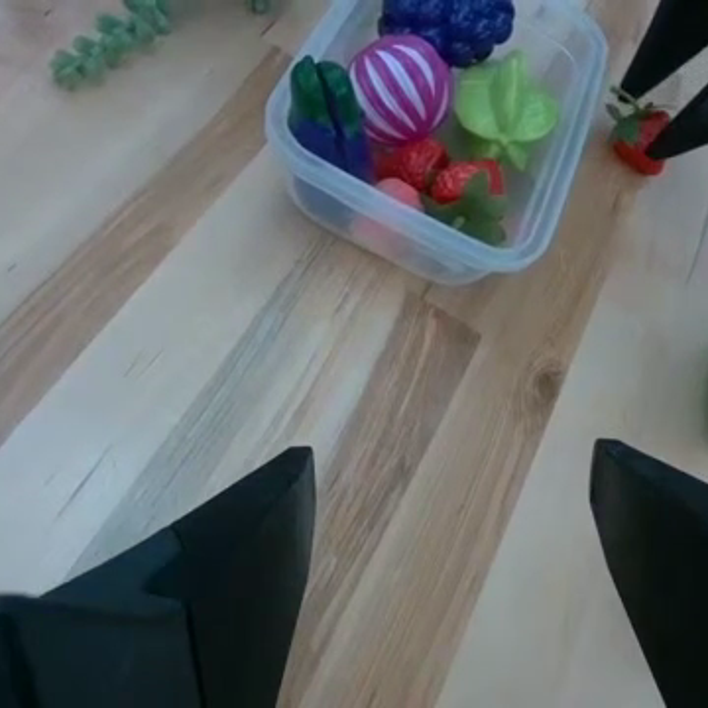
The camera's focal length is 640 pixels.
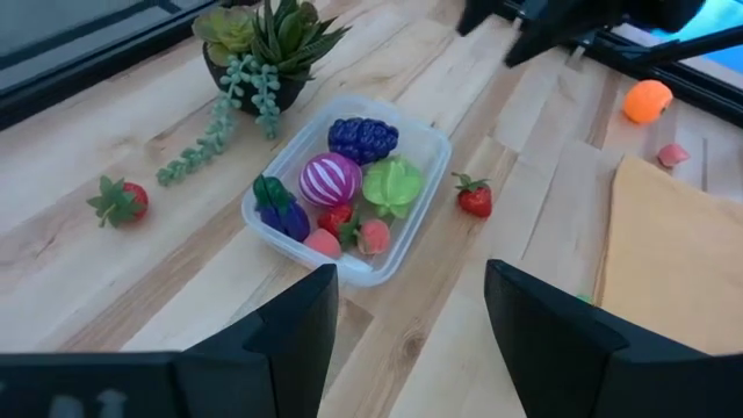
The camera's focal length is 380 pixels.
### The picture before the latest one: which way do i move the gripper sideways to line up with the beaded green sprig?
Left

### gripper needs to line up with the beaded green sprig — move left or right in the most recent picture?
Left

